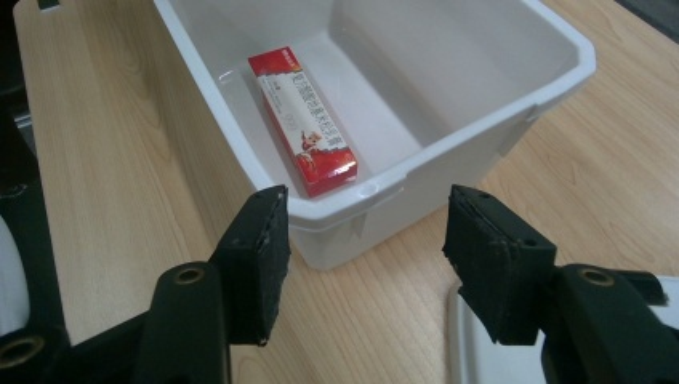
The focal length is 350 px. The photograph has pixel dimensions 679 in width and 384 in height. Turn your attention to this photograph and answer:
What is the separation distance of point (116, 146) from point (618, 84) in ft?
1.540

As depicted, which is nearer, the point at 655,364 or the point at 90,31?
the point at 655,364

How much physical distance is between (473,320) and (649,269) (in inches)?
6.00

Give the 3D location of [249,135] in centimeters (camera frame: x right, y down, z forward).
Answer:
(-7.7, -5.0, 30.2)

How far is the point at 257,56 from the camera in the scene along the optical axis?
31.0 centimetres

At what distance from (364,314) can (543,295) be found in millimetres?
178

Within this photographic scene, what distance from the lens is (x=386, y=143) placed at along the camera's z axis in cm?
29.7

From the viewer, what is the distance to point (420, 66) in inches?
11.60

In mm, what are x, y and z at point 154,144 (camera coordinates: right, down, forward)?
(-160, -42, 301)

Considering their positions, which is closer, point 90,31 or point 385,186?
point 385,186

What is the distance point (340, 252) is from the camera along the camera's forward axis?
21.1 centimetres

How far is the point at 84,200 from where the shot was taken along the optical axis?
27.7cm

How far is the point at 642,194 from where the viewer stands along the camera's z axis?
0.278 meters

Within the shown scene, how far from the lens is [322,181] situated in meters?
0.257

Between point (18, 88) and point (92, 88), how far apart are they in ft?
0.382

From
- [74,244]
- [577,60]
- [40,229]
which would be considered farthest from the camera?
[40,229]

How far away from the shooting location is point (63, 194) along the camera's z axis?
0.280m
